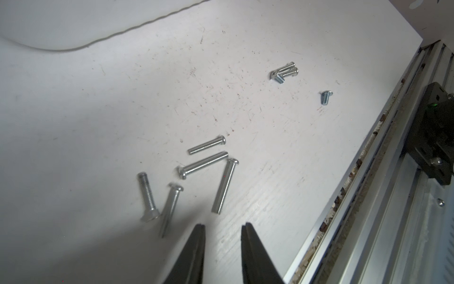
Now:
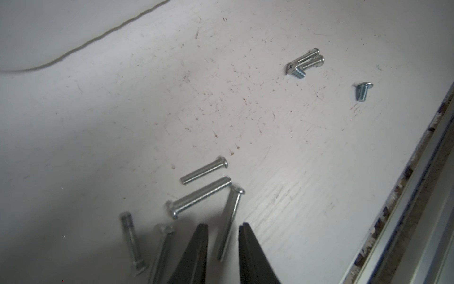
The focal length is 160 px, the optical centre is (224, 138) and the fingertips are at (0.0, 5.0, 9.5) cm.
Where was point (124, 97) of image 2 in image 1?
[142, 82]
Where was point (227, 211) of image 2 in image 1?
[224, 177]
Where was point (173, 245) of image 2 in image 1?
[180, 199]
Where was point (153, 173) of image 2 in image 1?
[164, 144]
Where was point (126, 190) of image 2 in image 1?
[142, 156]
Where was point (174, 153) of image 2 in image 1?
[182, 130]
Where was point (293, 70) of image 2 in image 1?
[275, 76]
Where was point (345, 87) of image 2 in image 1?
[313, 93]
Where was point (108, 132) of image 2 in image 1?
[128, 109]
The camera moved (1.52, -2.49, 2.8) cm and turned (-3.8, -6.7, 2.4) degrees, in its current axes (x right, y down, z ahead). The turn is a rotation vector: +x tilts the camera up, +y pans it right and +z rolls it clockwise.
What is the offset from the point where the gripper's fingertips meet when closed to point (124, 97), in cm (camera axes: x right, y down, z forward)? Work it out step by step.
Same point in image 1: (142, 82)
Lens distortion: small
With the camera's turn undone = (142, 82) rotated by (3.8, 6.7, -2.4) degrees = (160, 76)
Disparity in x = 160 - 124 = 36 px
Pixels from centre = 160 - 224 = -64 px
Depth = (focal length * move right - pixels from centre * move ahead) / disparity = (160 * 1.52 - (-64) * 2.8) / 36 = (243.2 - (-179.2)) / 36 = 422.4 / 36 = 11.7 cm
Right of the camera ≈ -7.3 cm
Down from the camera ≈ -2.8 cm
From the fingertips = (right, down, depth) - fingertips = (-7.3, -2.8, 11.7) - (0.0, 5.0, 9.5) = (-7.3, -7.8, 2.2) cm
If I closed now, would that point be between the fingertips? no
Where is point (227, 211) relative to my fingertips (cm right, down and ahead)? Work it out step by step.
Same point in image 1: (224, 177)
Lens distortion: small
With the camera's turn undone = (224, 177) rotated by (3.8, 6.7, -2.4) degrees = (244, 166)
Disparity in y = 166 - 211 = -45 px
Pixels from centre = 166 - 138 = 28 px
Depth = (focal length * move down - pixels from centre * move ahead) / disparity = (160 * (-2.49) - 28 * 2.8) / (-45) = (-398.4 - 78.4) / (-45) = -476.8 / (-45) = 10.6 cm
Right of the camera ≈ 0.2 cm
Down from the camera ≈ 4.5 cm
From the fingertips = (right, down, depth) - fingertips = (0.2, 4.5, 10.6) - (0.0, 5.0, 9.5) = (0.2, -0.5, 1.1) cm
If I closed now, would that point be between the fingertips? maybe
